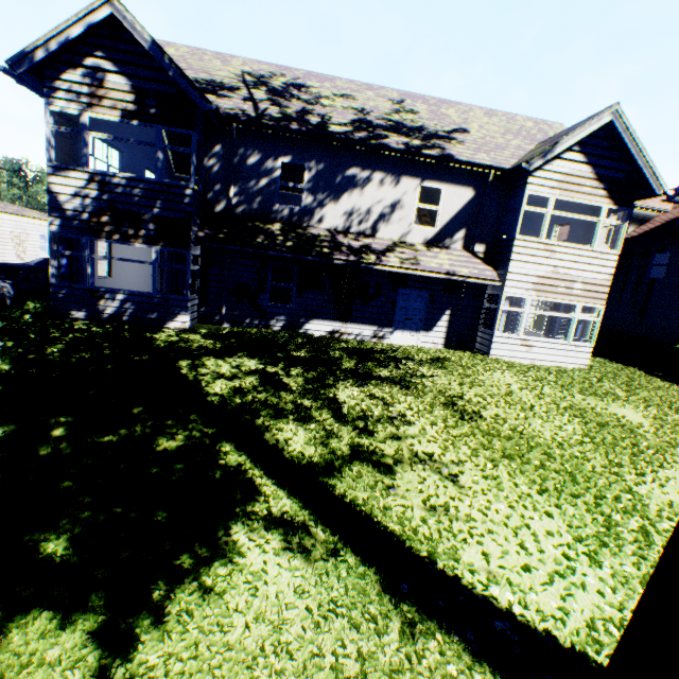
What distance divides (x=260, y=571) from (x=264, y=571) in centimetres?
6

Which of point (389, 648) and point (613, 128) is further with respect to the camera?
point (613, 128)

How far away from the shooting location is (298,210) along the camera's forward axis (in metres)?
12.1

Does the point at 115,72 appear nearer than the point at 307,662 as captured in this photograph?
No

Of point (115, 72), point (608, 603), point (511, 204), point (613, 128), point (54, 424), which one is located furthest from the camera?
point (511, 204)

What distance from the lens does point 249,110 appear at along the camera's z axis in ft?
38.1

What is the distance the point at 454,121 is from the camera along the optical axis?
579 inches

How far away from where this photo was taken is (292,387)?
26.3 ft

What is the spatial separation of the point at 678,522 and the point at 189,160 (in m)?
23.6

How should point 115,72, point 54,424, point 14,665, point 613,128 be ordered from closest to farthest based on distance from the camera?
1. point 14,665
2. point 54,424
3. point 115,72
4. point 613,128

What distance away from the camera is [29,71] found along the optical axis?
370 inches

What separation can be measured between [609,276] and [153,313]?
16.3 meters

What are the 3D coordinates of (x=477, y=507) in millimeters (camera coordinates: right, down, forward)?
(2095, 2544, 5137)

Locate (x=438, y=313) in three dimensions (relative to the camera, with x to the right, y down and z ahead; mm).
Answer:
(3919, -1027, 13414)

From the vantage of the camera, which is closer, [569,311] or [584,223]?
[569,311]

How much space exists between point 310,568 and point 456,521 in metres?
2.23

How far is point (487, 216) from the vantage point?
12844 mm

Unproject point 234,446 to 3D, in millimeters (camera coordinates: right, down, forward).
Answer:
(-1719, 1754, 5586)

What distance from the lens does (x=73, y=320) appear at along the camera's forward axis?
11.0 meters

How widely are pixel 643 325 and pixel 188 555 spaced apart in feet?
84.5

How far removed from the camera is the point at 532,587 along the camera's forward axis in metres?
4.04

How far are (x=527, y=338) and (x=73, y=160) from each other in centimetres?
1680

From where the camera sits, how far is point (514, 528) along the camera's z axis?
486 centimetres
